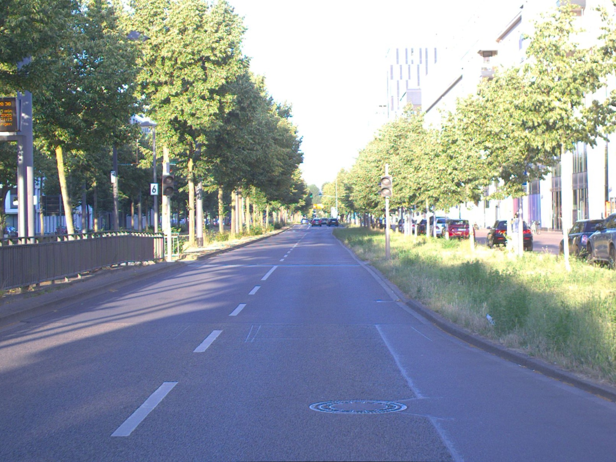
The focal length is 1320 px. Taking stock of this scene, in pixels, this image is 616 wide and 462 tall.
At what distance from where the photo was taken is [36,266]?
2329 centimetres

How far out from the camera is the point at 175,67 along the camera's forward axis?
49322mm

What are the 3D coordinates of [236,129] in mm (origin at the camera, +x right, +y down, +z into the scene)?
(-3293, -4620, 60397)

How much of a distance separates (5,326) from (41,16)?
5.22 meters

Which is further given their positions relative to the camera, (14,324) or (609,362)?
(14,324)

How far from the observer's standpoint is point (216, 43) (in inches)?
1910

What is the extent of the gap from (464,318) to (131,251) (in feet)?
56.4

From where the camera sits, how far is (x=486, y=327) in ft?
55.6

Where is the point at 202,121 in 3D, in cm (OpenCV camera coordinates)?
(-394, -406, 4936)

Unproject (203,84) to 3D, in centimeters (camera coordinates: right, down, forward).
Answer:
(-400, -555, 5026)

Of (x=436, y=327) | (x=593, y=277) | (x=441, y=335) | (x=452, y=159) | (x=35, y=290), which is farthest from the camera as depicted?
(x=452, y=159)

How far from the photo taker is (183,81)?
50.1m

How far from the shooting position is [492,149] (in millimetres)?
41419

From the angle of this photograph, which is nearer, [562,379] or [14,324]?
[562,379]

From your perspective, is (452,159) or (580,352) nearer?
(580,352)

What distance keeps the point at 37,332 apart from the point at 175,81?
113ft

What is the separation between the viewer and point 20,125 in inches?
939

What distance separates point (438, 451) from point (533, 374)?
4.65 metres

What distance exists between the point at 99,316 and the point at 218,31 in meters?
31.2

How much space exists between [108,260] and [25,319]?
1161 cm

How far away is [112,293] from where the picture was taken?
26.6 metres

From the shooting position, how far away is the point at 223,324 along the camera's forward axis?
19165mm

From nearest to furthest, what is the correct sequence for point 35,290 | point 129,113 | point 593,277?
point 35,290 < point 593,277 < point 129,113
